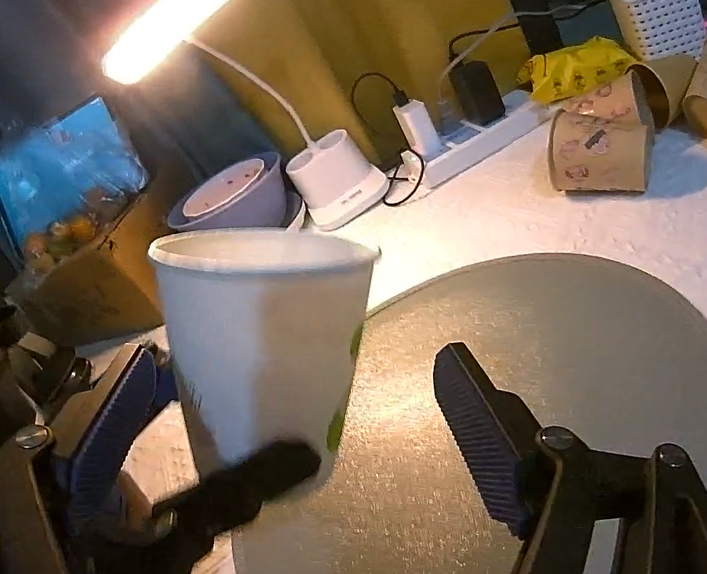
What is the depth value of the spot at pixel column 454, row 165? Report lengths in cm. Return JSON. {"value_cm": 46.7}
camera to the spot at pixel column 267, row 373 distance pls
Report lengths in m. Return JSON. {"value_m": 0.097}
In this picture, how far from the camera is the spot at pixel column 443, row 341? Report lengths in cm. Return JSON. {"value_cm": 30.6}
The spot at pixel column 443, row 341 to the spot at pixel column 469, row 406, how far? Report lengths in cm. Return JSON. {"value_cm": 21.1}
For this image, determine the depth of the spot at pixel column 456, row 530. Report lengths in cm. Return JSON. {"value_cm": 20.1}
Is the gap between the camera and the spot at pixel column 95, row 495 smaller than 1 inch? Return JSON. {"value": false}
